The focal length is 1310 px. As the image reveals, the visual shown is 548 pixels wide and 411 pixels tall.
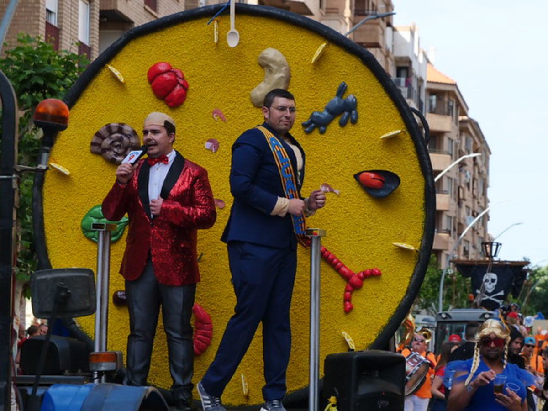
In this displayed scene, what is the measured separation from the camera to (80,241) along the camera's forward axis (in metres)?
7.11

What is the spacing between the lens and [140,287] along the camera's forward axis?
21.8 feet

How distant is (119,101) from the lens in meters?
7.16

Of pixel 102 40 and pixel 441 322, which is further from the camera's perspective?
pixel 102 40

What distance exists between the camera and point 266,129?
6.54m

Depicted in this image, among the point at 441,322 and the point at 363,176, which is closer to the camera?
the point at 363,176

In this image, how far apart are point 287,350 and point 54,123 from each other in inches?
82.5

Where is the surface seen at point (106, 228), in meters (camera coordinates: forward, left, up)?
(6.46, 0.83, -0.11)

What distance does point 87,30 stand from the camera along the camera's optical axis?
114 feet

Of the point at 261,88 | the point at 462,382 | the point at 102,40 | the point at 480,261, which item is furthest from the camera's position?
the point at 480,261

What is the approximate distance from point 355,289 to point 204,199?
0.97 meters

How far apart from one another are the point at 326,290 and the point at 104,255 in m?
1.23

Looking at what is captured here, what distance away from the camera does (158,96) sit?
7109mm

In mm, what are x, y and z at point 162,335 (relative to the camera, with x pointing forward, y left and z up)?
(6973, 595, -694)

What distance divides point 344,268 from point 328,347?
0.43m

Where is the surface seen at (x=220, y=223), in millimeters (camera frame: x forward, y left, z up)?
(7074, 290, -100)

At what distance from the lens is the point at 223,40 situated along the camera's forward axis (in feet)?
23.2

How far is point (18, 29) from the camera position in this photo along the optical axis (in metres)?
29.1

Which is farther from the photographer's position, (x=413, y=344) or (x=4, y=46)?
(x=4, y=46)

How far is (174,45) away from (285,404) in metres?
2.02

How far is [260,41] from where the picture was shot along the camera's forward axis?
7.03 meters

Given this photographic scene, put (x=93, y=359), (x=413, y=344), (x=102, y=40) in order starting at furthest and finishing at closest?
(x=102, y=40) > (x=413, y=344) > (x=93, y=359)

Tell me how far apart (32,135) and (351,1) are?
2249 inches
